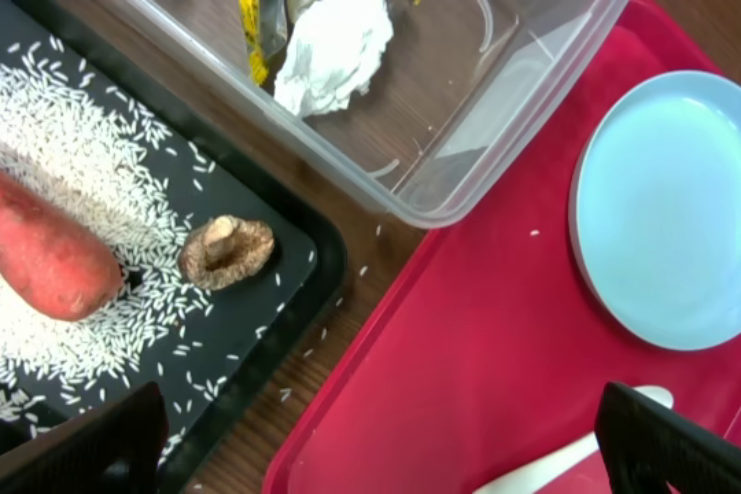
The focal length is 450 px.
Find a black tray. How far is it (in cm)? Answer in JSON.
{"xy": [312, 276], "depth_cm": 25.1}
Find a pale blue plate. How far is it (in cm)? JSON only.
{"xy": [684, 214], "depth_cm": 31.5}
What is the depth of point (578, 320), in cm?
29.7
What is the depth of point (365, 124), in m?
0.260
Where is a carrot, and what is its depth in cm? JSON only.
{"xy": [50, 255], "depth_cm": 18.6}
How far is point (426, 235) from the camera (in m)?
0.270
